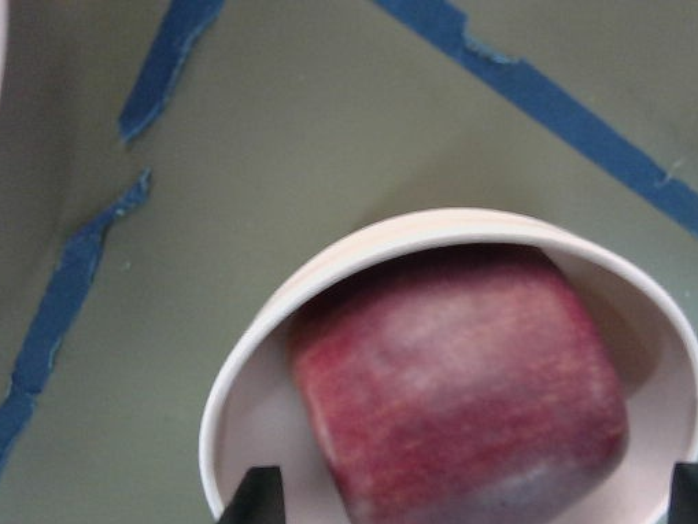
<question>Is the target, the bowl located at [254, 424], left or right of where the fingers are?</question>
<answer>left</answer>
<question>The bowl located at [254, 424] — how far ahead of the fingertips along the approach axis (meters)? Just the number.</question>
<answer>0.011</answer>
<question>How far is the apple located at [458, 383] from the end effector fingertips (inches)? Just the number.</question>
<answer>1.3</answer>
